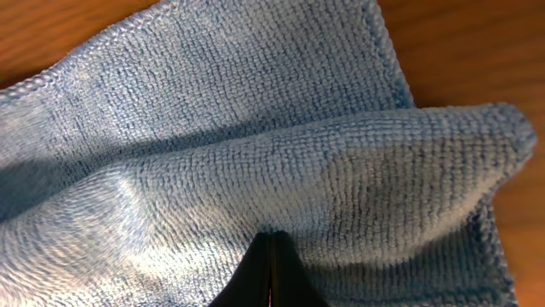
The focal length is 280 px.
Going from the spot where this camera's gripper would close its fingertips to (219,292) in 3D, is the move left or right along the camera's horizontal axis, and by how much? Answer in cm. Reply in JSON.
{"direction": "left", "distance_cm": 1.9}

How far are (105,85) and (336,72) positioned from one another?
3.20 inches

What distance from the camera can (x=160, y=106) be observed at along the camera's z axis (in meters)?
0.10

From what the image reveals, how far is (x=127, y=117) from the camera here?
10.0 centimetres

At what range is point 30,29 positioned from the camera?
0.10 metres

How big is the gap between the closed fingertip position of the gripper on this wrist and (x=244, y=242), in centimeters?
0.9

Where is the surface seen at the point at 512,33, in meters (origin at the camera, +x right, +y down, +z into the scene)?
(0.060, -0.029, 0.068)

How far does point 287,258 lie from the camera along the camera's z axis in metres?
0.07

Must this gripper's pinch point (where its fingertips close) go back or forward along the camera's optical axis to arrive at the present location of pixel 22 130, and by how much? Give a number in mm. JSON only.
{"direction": "forward", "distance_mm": 19}

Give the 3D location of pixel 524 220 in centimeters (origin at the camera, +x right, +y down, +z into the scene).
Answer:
(7.4, 2.0, 8.0)

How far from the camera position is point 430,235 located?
82mm

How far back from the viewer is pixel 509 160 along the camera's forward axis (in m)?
0.07

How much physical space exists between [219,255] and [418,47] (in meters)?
0.09

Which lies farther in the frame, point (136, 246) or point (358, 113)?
point (136, 246)

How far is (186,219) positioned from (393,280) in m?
0.07

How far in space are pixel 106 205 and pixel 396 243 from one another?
0.331 feet

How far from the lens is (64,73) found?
0.335 ft

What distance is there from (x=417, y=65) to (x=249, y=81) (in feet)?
0.16

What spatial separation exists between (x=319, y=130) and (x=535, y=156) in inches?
2.31

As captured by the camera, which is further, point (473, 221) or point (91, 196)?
point (91, 196)

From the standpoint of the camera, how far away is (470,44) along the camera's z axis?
0.07 metres

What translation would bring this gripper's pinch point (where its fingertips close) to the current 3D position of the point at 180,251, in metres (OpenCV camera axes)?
(-0.033, 0.002, 0.007)

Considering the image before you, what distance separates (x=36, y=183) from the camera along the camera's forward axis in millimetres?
117

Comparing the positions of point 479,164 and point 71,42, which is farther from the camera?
point 71,42

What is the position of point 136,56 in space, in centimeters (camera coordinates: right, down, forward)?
(-4.6, -3.3, 9.4)
